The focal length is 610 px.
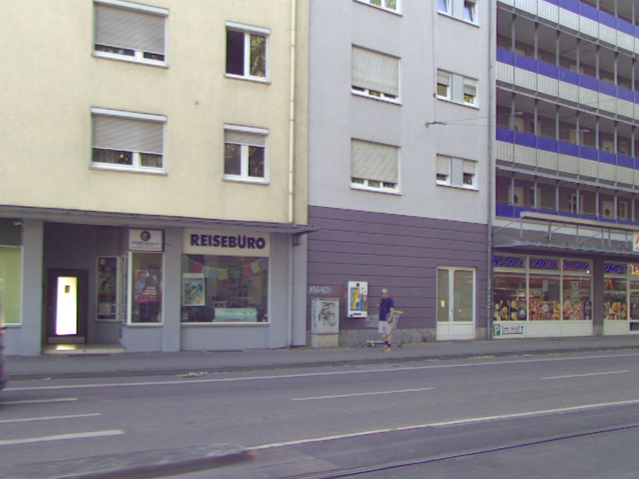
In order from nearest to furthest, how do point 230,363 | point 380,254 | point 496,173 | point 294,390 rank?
point 294,390 → point 230,363 → point 380,254 → point 496,173

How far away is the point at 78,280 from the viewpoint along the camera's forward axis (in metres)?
17.4

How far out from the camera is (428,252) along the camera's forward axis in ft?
66.2

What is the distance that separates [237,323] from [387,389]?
7550mm

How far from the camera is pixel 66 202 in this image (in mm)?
14782

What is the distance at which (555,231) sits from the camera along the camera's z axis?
23.9 meters

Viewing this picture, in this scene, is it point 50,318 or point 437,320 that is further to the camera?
point 437,320

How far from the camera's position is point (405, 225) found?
19750 millimetres

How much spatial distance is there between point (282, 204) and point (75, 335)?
6974 mm

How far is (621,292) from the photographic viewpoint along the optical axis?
86.6 ft

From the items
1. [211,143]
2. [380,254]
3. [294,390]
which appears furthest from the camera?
[380,254]

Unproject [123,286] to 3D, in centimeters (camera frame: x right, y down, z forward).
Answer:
(-531, 123, 1622)

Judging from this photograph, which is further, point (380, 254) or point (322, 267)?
point (380, 254)

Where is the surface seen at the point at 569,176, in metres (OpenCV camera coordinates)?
(9.70, -2.33, 24.37)

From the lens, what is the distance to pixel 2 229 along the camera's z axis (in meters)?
14.3

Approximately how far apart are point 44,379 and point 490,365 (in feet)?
30.8

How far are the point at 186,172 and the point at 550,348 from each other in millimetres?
12192

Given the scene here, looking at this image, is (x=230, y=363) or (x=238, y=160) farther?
(x=238, y=160)

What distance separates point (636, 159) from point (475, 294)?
37.6 feet

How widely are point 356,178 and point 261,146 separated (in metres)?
3.32

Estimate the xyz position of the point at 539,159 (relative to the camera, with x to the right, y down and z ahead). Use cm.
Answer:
(836, -288, 2393)

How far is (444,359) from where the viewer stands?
15.4 meters

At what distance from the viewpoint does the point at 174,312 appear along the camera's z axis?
1571 cm
